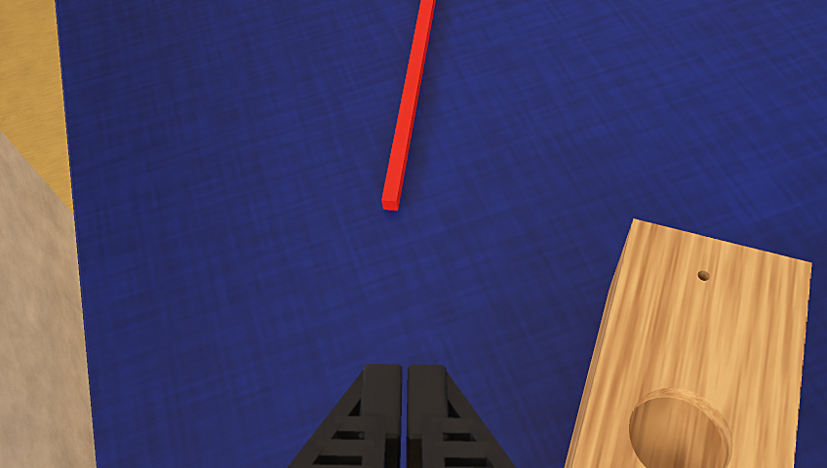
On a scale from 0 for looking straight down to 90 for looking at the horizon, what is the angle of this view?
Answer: 33°.
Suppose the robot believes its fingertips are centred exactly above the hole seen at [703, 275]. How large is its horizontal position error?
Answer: 14.3 cm.
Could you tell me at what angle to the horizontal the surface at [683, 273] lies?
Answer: 0°.
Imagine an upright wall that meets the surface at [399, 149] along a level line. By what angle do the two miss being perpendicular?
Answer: 1°.
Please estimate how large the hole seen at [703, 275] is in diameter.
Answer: 0.5 cm.
